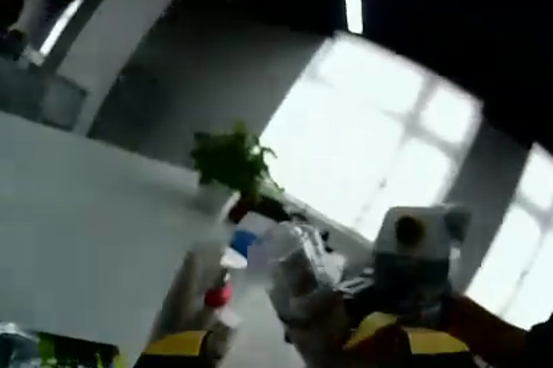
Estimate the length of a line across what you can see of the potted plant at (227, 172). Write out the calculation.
Physical size: about 26.6 cm
Edge pixels: (199, 178), (266, 165)
Apparent size = sqrt((266 - 199)^2 + (178 - 165)^2) = 68 px
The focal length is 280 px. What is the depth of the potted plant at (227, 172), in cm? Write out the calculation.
Distance from the camera = focal length * physical size / apparent size = 280 * 26.6 / 68 = 109.5 cm
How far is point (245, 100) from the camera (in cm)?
243.9
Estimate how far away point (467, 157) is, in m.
2.10
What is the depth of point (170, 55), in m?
2.51
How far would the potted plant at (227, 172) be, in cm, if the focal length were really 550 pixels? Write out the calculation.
Distance from the camera = focal length * physical size / apparent size = 550 * 26.6 / 68 = 215.1 cm
